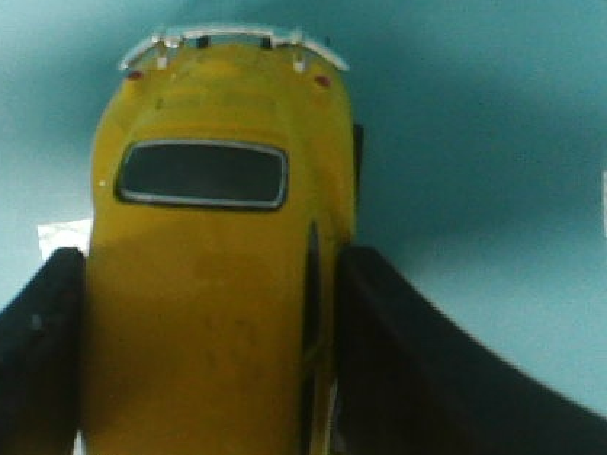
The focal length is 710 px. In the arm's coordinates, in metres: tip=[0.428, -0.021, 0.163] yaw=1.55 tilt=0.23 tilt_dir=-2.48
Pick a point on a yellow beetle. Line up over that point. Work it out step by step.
Yellow beetle: at (222, 151)
Where the gripper would land: (210, 337)
Offset right in the picture ≈ 0.000 m
Offset up in the picture ≈ 0.032 m
Picture right, in the arm's axes = (cos(yaw), sin(yaw)) = (cos(1.55), sin(1.55)) = (0.021, 1.000)
Picture up, in the arm's axes = (-sin(yaw), cos(yaw)) = (-1.000, 0.021)
Move = offset right * picture right + offset up * picture up = 0.000 * (0.021, 1.000) + 0.032 * (-1.000, 0.021) = (-0.032, 0.001) m
New position = tip + move = (0.428, -0.021) + (-0.032, 0.001) = (0.396, -0.020) m
Length of the move = sqrt((-0.032)^2 + 0.001^2) = 0.032 m
Lined up before the move (within 0.02 m)? 0.032 >= 0.02, so no
